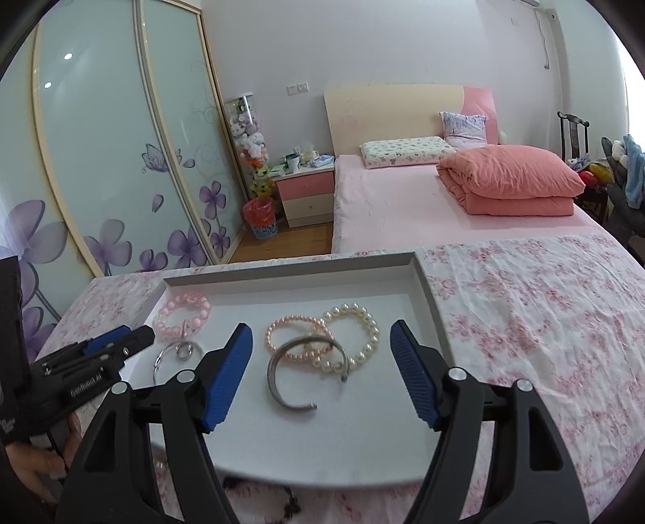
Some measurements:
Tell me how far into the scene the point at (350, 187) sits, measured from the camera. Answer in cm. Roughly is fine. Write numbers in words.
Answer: One hundred thirty-five centimetres
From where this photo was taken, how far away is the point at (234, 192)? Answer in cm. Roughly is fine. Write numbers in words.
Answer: Two hundred three centimetres
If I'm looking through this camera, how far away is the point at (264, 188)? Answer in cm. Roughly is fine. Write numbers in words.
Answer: One hundred ninety-eight centimetres
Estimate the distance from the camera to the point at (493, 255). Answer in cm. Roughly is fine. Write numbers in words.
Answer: Twenty-six centimetres
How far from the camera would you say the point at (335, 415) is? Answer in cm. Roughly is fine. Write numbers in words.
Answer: Sixteen centimetres
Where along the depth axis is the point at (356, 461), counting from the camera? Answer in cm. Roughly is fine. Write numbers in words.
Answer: Thirteen centimetres
